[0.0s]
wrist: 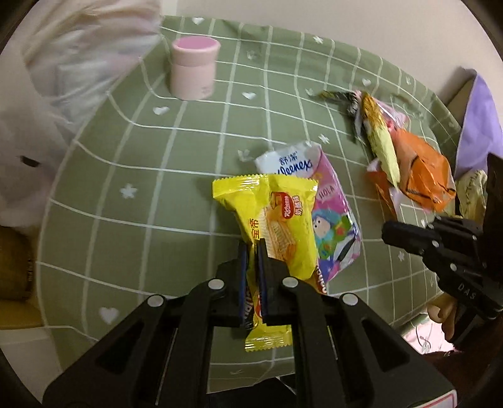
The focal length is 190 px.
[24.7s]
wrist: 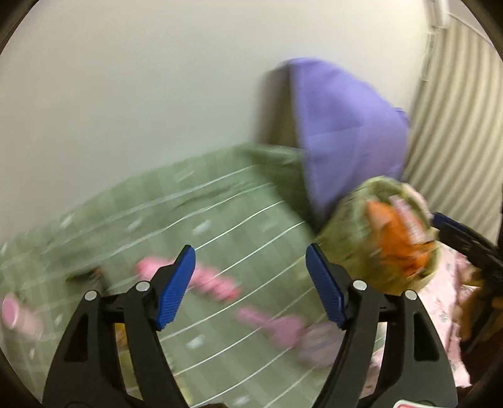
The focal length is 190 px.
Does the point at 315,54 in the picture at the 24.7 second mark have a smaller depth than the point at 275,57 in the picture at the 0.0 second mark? no
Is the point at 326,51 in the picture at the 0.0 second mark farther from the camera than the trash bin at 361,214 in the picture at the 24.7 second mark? no
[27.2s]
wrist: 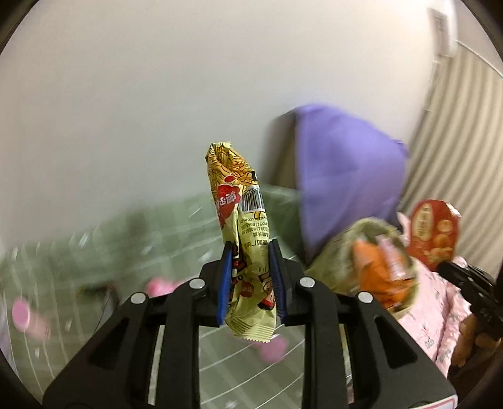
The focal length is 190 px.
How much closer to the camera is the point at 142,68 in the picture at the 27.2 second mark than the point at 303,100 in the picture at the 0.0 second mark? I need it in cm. 6.6
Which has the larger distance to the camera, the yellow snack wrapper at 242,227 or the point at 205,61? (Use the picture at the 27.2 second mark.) point at 205,61
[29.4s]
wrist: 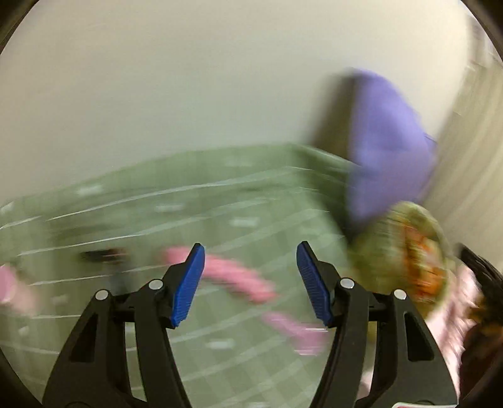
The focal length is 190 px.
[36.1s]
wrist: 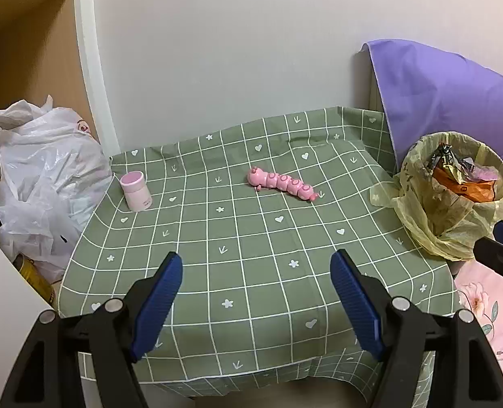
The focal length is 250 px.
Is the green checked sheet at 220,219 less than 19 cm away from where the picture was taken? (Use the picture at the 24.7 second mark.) no
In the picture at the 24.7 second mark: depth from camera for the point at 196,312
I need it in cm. 23.1
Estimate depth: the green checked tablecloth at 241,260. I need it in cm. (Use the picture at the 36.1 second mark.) 37.0
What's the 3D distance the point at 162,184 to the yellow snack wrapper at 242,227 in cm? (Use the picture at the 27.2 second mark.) 20.8
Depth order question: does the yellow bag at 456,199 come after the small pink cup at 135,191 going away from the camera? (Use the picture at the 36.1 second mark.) no
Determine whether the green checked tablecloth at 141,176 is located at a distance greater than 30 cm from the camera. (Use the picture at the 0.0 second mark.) no
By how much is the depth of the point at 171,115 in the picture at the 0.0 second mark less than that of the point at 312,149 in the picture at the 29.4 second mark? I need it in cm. 12.6
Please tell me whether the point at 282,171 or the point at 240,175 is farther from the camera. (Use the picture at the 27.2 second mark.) point at 282,171
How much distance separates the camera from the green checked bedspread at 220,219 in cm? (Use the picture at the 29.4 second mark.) 26.4
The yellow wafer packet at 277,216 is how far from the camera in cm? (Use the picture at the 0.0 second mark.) 12.3
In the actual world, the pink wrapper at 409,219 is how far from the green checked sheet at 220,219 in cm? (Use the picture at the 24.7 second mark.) 35.3
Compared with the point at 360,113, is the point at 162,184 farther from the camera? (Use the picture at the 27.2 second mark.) no
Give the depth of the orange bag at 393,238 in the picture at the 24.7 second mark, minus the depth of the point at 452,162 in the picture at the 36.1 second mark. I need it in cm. -9.7
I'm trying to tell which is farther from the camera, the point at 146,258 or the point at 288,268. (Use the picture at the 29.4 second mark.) point at 288,268
